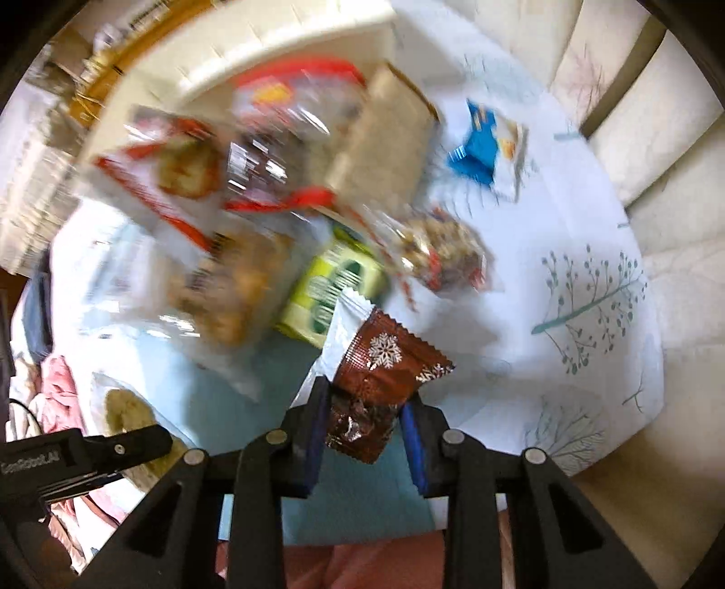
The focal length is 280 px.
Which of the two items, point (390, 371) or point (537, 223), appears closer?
point (390, 371)

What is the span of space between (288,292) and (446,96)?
22.6 cm

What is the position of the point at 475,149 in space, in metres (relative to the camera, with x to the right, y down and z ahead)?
(0.088, -0.127, 0.179)

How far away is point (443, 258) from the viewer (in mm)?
176

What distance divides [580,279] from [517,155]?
0.11m

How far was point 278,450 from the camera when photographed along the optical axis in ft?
0.23

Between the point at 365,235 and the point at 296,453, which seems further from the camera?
the point at 365,235

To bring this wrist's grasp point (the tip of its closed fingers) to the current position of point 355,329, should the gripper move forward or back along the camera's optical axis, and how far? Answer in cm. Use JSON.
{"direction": "back", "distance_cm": 2.0}

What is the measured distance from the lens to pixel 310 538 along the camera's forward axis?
0.579ft

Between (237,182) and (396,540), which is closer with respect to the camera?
(237,182)

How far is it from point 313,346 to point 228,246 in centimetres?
9.0

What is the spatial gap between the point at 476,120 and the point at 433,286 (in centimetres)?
15.2

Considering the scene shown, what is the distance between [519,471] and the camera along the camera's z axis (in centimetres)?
6.0

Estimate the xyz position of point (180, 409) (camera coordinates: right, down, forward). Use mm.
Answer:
(-169, 90, 205)

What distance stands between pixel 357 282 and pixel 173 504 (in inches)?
6.11

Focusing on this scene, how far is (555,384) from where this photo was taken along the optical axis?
0.17 metres

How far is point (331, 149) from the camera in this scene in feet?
0.50

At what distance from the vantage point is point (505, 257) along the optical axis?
0.18 metres

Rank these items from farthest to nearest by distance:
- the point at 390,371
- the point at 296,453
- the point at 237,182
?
the point at 237,182
the point at 390,371
the point at 296,453

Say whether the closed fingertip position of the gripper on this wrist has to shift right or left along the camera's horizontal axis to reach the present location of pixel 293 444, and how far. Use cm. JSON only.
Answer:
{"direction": "left", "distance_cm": 2.2}

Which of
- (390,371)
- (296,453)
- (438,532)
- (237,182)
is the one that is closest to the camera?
(296,453)

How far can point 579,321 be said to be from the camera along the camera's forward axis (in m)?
0.17

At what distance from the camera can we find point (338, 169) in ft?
0.51

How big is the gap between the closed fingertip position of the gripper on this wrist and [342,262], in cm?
8.7

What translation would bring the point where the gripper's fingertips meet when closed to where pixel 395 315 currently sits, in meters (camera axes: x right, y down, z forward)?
(0.020, -0.034, 0.056)

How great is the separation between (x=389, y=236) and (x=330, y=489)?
0.19 metres

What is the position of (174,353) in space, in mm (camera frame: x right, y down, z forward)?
(-173, 38, 209)
